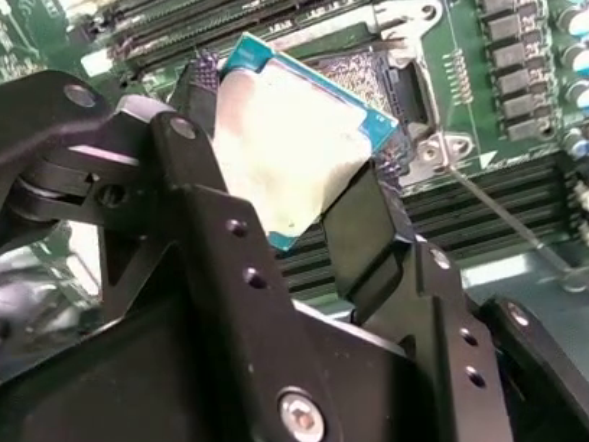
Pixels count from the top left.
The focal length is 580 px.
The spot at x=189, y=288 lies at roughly 7.8 cm from the camera.
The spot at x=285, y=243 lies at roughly 16.7 cm from the camera.
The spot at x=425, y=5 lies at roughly 19.3 cm from the camera.
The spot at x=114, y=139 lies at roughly 10.2 cm from the camera.
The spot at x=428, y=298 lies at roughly 10.5 cm from the camera.
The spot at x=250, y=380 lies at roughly 6.3 cm from the camera.
